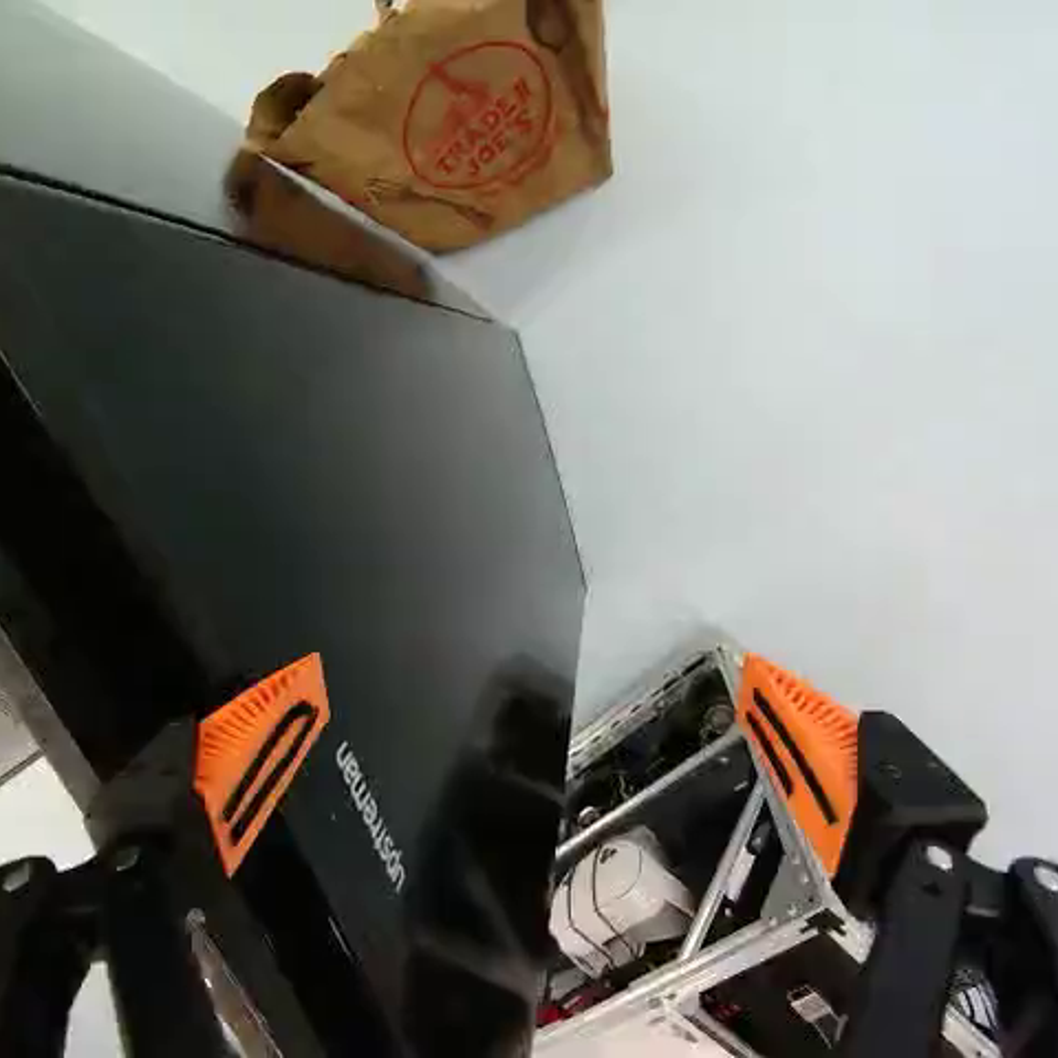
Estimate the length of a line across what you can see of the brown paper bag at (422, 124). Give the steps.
Physical span: about 42.2 cm
Opposite edges: (250, 124), (607, 124)
Apparent span = 607 - 250 = 357 px
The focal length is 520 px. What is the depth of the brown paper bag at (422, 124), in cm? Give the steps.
Depth = focal length * physical span / apparent span = 520 * 42.2 / 357 = 61.5 cm
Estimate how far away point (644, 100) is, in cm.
72.7
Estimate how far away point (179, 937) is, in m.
0.090
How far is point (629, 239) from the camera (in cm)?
78.7
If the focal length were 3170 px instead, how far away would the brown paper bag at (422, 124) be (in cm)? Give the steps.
Depth = focal length * physical span / apparent span = 3170 * 42.2 / 357 = 374.7 cm
